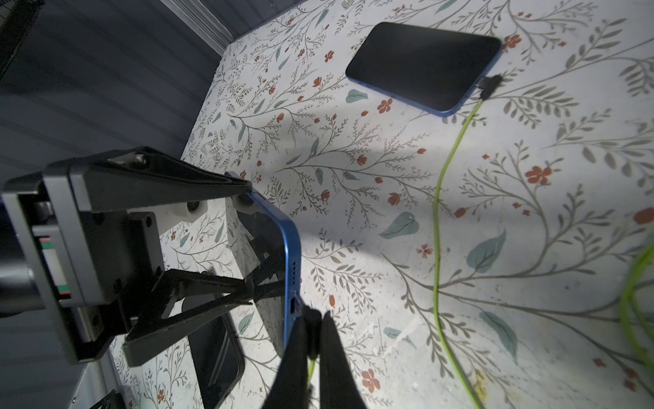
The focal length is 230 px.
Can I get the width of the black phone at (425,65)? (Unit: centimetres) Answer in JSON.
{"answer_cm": 7.8}
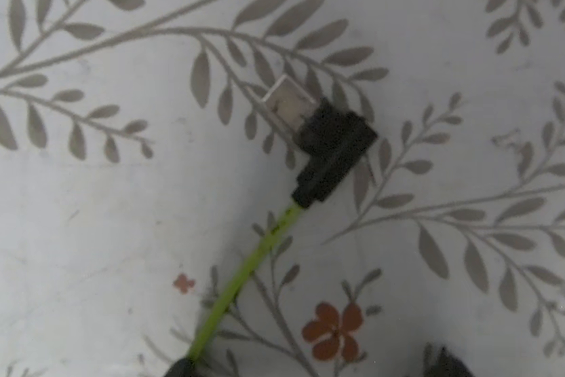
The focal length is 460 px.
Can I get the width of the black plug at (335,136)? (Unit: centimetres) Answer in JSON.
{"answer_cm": 1.2}
